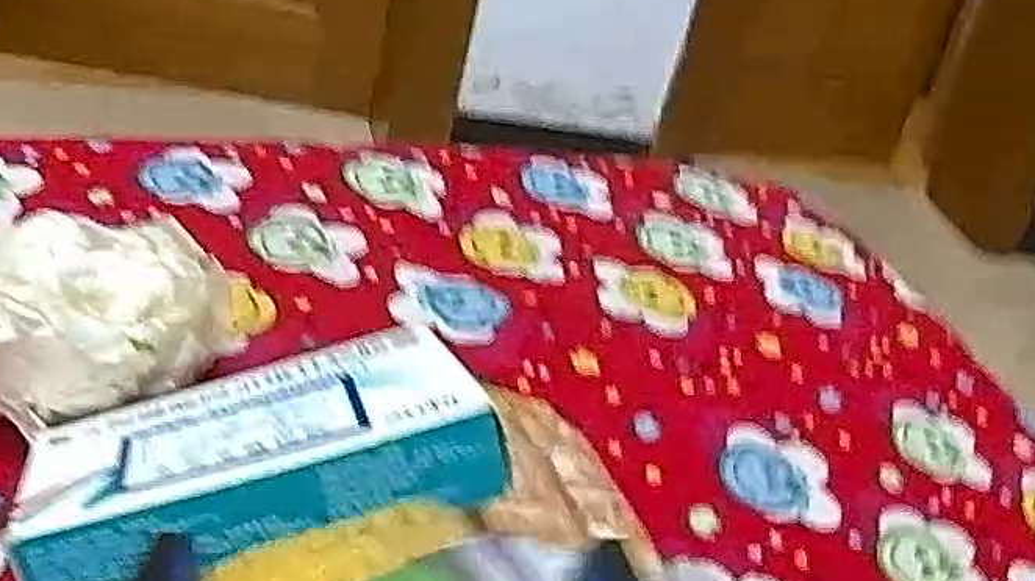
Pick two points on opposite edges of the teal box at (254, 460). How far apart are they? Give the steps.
Actual size ≈ 8.8 cm
Opposite edges: (13, 518), (490, 404)
Size in the image = sqrt((490 - 13)^2 + (518 - 404)^2) = 490 px
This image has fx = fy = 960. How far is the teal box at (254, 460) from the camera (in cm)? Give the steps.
Depth = focal length * actual size / size in the image = 960 * 8.8 / 490 = 17.2 cm
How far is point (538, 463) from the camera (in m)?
0.206
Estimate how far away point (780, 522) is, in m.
0.234
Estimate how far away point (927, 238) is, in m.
1.851
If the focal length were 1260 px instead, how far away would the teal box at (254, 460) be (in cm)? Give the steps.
Depth = focal length * actual size / size in the image = 1260 * 8.8 / 490 = 22.6 cm
